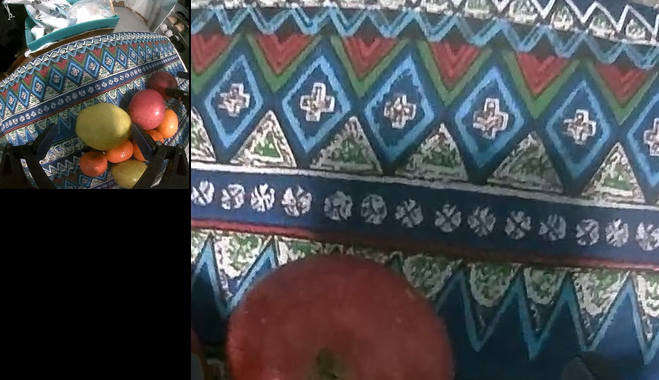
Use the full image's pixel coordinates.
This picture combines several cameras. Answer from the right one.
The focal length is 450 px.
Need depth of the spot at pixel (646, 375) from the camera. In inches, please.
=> 6.0 inches.
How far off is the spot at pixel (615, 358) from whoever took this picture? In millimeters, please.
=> 156 millimeters.
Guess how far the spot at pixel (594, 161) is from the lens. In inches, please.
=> 6.8 inches.
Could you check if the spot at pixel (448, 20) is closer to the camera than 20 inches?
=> Yes.
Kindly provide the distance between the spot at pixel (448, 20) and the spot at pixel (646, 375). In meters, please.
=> 0.165 meters.
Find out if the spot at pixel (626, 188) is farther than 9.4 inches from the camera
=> No.
